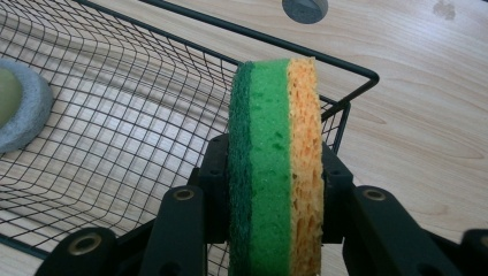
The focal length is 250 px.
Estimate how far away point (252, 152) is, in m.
0.066
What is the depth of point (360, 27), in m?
0.260
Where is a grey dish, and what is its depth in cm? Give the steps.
Pixel: (22, 113)
Edge pixels: (26, 67), (26, 144)
Size in pixels = 144 − 67 = 77 px
Physical size ≈ 6.6 cm
Depth = focal length × physical size / size in pixels = 250 × 6.6 / 77 = 21.4 cm
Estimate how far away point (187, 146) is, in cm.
22.2
